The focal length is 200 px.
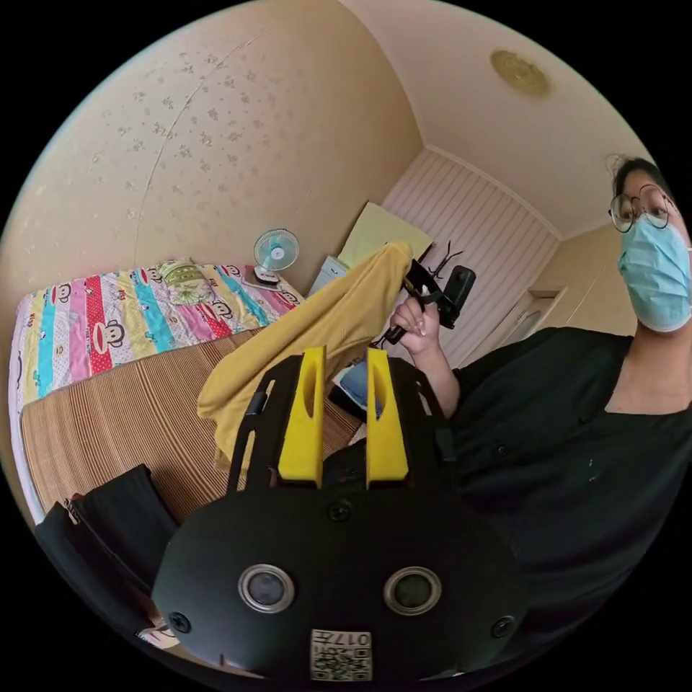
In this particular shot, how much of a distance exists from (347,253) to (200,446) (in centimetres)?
282.3

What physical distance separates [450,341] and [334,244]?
2239mm

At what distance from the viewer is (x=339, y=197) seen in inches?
79.09

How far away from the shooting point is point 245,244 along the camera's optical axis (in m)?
1.661

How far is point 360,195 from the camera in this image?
7.172 ft

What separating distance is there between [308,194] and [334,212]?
1.585ft

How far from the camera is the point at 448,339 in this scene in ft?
9.570

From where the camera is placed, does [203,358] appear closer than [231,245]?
Yes

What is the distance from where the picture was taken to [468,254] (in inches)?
88.88

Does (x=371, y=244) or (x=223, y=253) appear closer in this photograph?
(x=223, y=253)

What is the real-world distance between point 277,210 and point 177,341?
1.548 metres

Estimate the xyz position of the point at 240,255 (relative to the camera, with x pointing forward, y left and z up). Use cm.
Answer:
(170.4, 106.0, 96.6)

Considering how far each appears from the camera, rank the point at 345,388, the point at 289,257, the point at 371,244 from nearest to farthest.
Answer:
the point at 345,388, the point at 289,257, the point at 371,244

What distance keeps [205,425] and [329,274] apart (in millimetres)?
2498

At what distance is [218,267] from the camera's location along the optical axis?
61.34 inches

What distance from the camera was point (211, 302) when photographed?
1.255 m

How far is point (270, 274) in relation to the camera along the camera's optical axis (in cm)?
187.1

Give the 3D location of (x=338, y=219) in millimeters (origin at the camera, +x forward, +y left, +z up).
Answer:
(2278, 120, 1720)

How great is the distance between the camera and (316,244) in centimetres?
235.0

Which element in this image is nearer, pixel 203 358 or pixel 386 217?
pixel 203 358

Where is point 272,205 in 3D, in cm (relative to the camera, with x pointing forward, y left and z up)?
(155.1, 71.4, 141.3)

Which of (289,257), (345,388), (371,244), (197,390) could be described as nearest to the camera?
(197,390)

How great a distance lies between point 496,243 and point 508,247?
0.602ft
